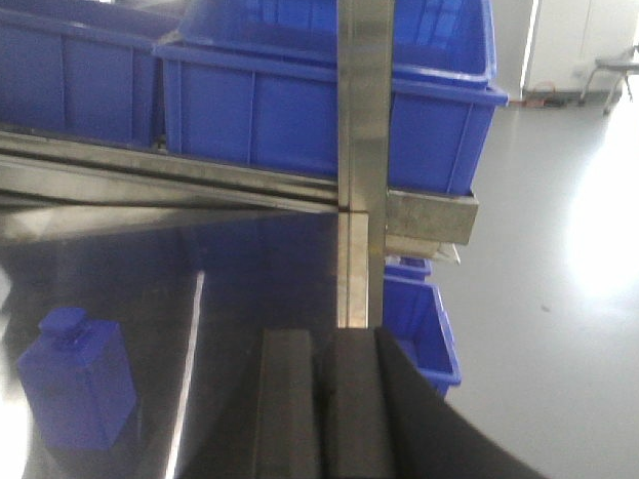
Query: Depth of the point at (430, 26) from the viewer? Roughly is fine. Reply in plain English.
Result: The camera depth at the point at (430, 26) is 0.9 m.
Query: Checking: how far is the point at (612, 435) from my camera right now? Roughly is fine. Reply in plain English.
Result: From the lens, the point at (612, 435) is about 1.2 m away.
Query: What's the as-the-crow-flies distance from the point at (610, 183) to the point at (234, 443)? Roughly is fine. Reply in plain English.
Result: From the point at (610, 183) to the point at (234, 443) it is 2.9 m.
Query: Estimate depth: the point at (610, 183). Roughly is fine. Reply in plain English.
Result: The photo places the point at (610, 183) at a depth of 2.6 m.
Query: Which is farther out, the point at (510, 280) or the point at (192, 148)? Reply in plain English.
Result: Of the point at (510, 280) and the point at (192, 148), the one with the larger depth is the point at (510, 280).
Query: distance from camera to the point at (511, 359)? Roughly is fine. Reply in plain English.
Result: The point at (511, 359) lies at roughly 1.5 m from the camera.
